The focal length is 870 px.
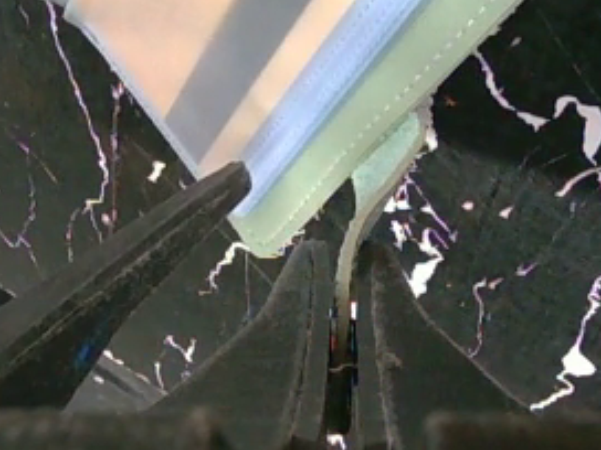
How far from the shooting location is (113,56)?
0.193 metres

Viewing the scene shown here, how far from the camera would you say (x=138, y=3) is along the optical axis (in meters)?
0.176

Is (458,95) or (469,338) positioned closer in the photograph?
(458,95)

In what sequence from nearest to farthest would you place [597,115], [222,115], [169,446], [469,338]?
[169,446] < [597,115] < [222,115] < [469,338]

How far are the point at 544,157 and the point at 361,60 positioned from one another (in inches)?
1.70

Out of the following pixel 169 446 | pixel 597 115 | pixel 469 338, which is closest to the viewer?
pixel 169 446

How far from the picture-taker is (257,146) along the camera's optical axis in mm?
172

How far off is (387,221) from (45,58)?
10.2 centimetres

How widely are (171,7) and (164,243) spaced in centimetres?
5.1

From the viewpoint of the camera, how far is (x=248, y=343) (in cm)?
10.1

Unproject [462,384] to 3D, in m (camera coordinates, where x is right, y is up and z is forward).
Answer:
(0.016, -0.016, 0.088)

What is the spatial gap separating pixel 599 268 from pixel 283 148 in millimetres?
67

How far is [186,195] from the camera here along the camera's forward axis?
159 millimetres

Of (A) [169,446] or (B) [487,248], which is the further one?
(B) [487,248]

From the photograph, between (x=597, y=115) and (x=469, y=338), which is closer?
(x=597, y=115)

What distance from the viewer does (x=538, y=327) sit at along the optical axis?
0.188 metres

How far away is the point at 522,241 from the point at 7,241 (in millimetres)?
179

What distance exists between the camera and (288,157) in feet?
0.550

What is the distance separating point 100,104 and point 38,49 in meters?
0.022

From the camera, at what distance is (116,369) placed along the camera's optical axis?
30.1 cm

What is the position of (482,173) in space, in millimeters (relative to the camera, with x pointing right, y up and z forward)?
(37, 11, 173)

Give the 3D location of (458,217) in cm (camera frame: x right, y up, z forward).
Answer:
(3.4, 0.2, 18.3)

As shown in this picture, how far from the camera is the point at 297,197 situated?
0.564 ft
